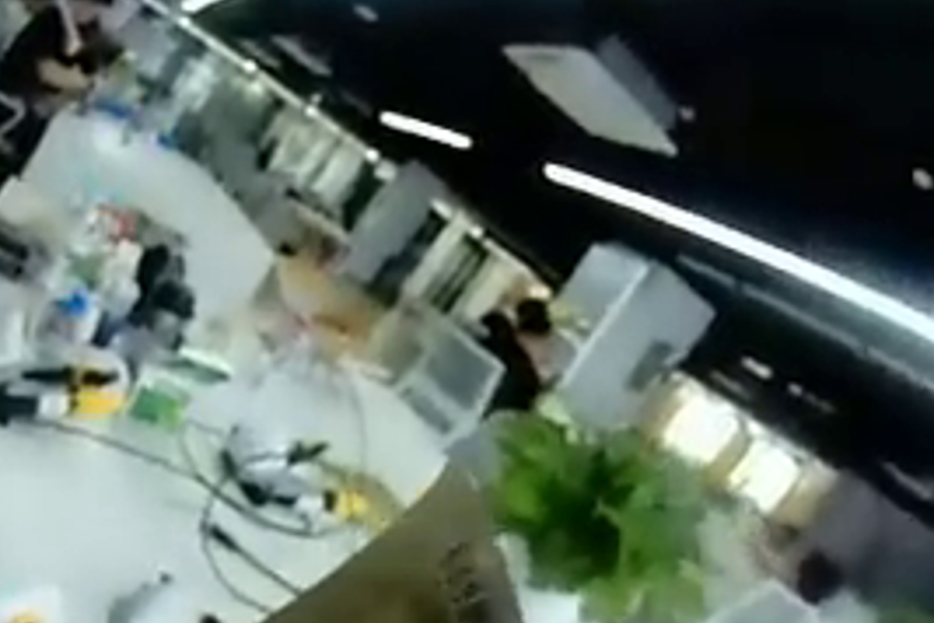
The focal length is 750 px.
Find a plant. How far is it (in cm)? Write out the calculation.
Position in the image: (599, 509)
Edges: (598, 432), (598, 617)
Apparent size = 617 - 432 = 185 px
Real size ≈ 25.4 cm
Distance = focal length · real size / apparent size = 750 · 25.4 / 185 = 103.0 cm
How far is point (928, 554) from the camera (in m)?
4.732
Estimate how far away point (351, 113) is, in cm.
580.1
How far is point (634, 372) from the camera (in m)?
5.892
